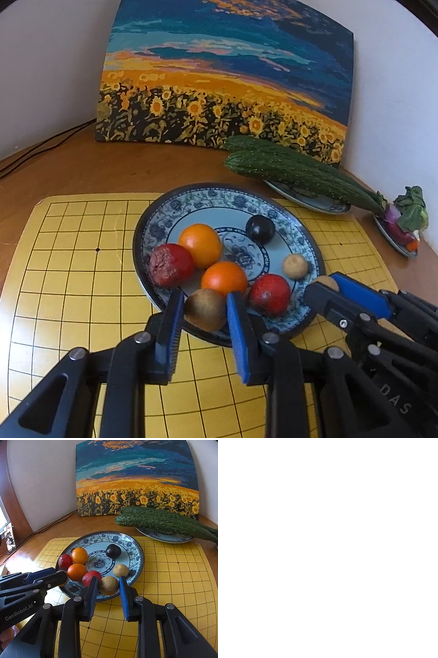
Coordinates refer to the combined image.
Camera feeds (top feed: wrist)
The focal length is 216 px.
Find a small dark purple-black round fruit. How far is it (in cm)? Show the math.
Location: (260, 229)
Endpoints: (247, 221), (273, 237)
Size in pixels = sqrt((273 - 247)**2 + (237 - 221)**2) = 31 px
Physical size ~ 2.9 cm
Distance from the camera = focal length * physical size / size in pixels = 216 * 2.9 / 31 = 20.2 cm
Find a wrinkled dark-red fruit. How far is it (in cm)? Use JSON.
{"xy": [171, 264], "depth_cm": 13.9}
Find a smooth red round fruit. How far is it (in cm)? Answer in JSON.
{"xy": [270, 294], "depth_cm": 14.0}
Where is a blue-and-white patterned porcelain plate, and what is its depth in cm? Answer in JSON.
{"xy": [177, 206], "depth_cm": 21.2}
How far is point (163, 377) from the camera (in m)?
0.064
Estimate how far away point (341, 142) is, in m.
0.362
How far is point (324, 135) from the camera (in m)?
0.351
